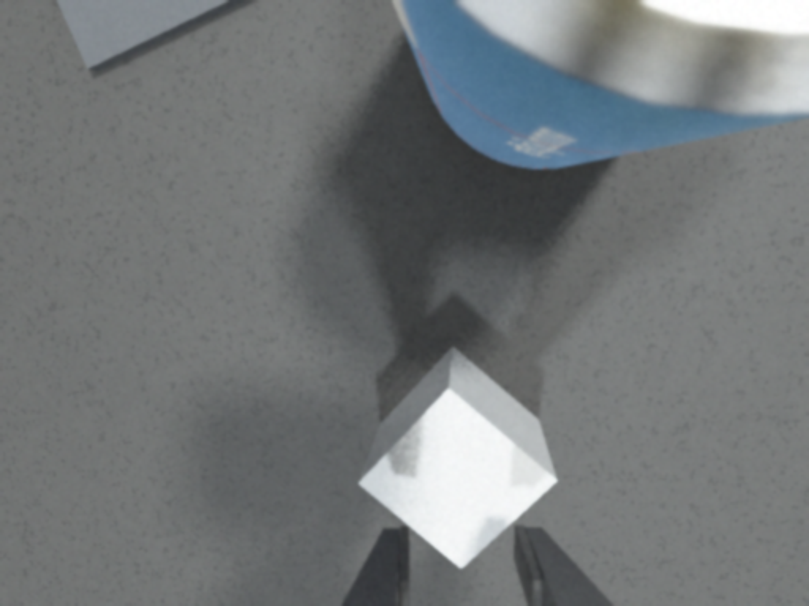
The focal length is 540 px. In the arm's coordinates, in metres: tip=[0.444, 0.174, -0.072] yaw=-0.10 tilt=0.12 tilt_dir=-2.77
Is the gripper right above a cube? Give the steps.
Cube: pixel (459, 460)
Where the gripper would land: (462, 496)
Gap right in the picture ~ -0.001 m
Gap up in the picture ~ 0.010 m
Picture right, in the arm's axes = (cos(yaw), sin(yaw)) = (cos(-0.10), sin(-0.10)) = (0.995, -0.100)
Picture up, in the arm's axes = (-sin(yaw), cos(yaw)) = (0.100, 0.995)
Move = gap right * picture right + gap up * picture up = -0.001 * (0.995, -0.100) + 0.010 * (0.100, 0.995) = (0.000, 0.010) m
Goal = tip + move = (0.444, 0.174) + (0.000, 0.010) = (0.444, 0.184) m
Distance to move = sqrt(0.000**2 + 0.010**2) = 0.010 m
Lined up (within 0.02 m)? 0.010 < 0.02, so yes
